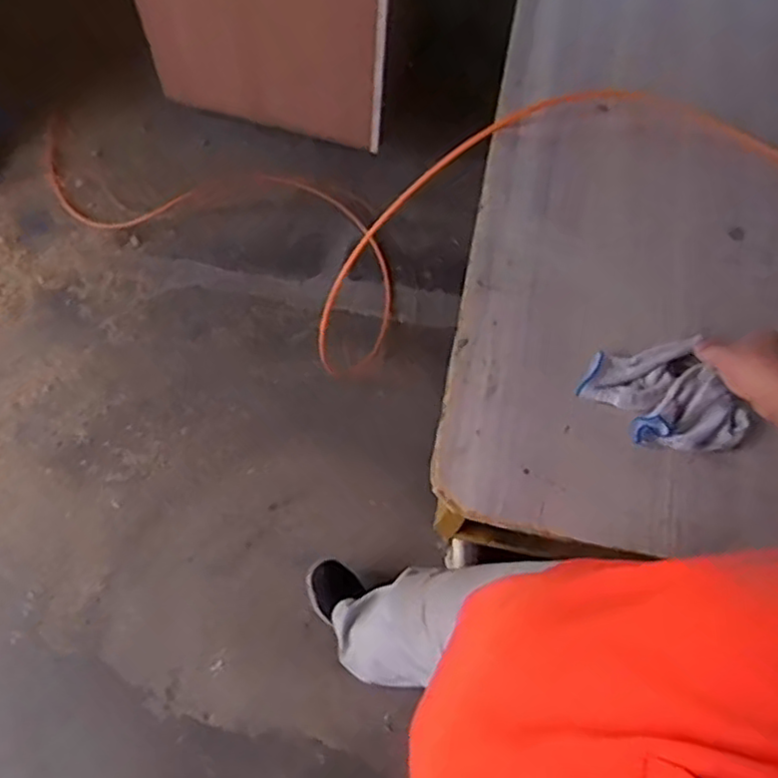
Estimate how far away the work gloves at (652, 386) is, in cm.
91.5
